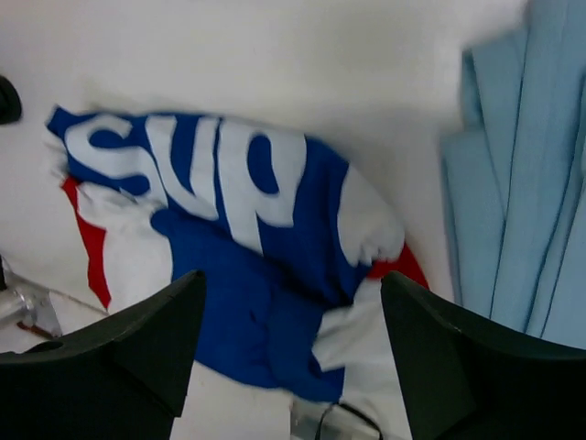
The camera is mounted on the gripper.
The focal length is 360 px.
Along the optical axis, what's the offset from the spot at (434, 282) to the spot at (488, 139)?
Approx. -6.9 cm.
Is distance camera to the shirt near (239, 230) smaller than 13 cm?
No.
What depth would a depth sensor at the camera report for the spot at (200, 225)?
Approx. 30.1 cm.
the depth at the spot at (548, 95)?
Approx. 17.6 cm.
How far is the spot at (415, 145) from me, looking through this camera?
Approx. 23.2 cm.
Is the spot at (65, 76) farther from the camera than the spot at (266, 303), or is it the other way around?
The spot at (65, 76).
